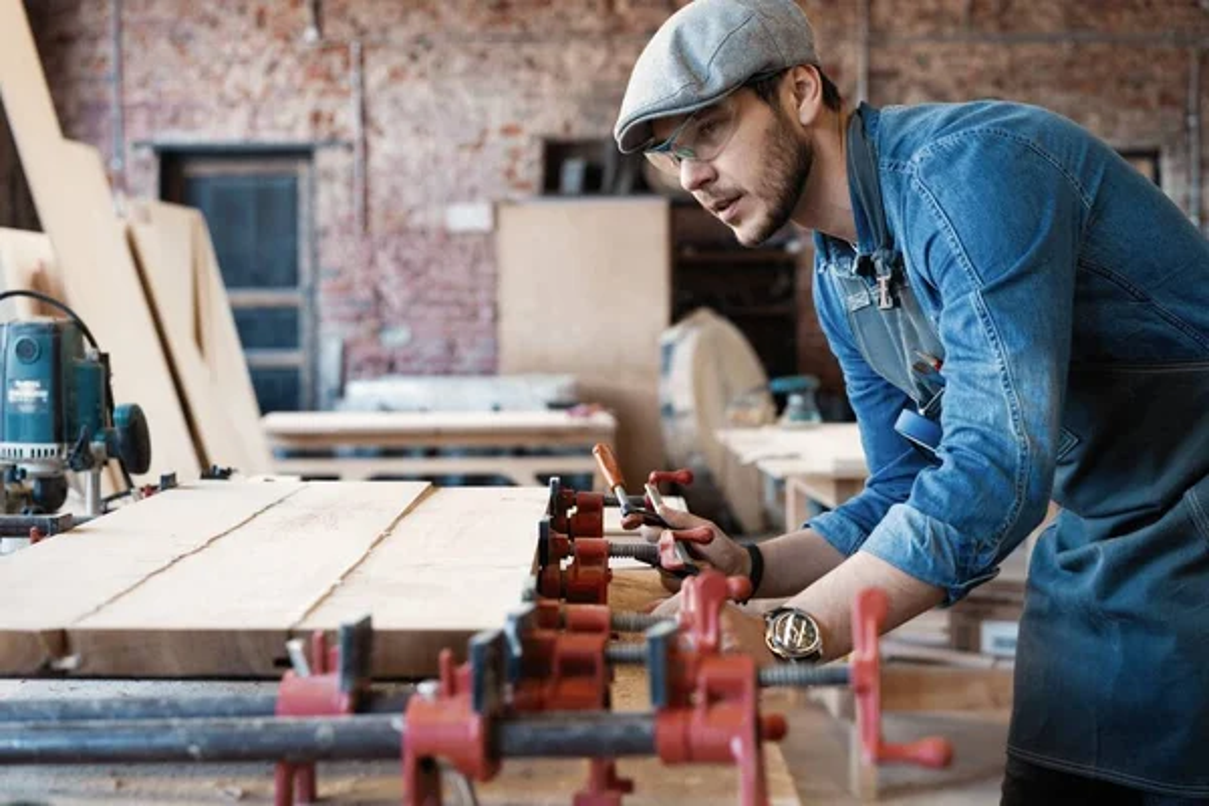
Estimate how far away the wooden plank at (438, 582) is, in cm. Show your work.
Opposite edges: (547, 490), (373, 671)
Physical size ≈ 23.6 cm
Apparent size = √((547 - 373)² + (671 - 490)²) = 251 px
Focal length ≈ 1280 px
Depth = focal length × physical size / apparent size = 1280 × 23.6 / 251 = 120.4 cm
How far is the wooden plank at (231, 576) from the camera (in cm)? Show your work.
Opposite edges: (101, 674), (424, 484)
Physical size ≈ 32.2 cm
Apparent size = √((424 - 101)² + (674 - 484)²) = 375 px
Depth = focal length × physical size / apparent size = 1280 × 32.2 / 375 = 109.9 cm
